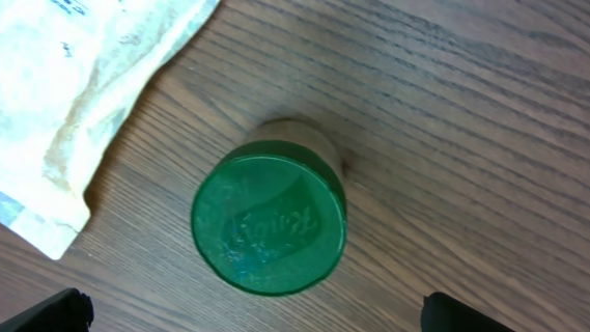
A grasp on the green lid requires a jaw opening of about 63 mm.
